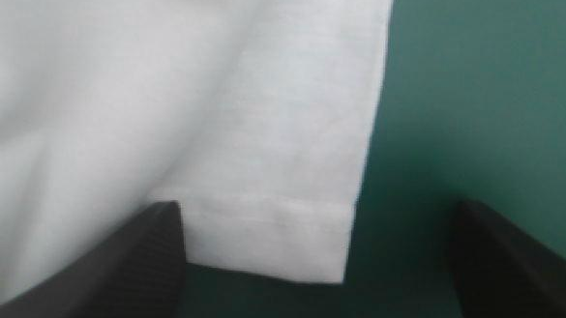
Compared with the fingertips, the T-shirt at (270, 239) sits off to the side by 1.2cm to the left.
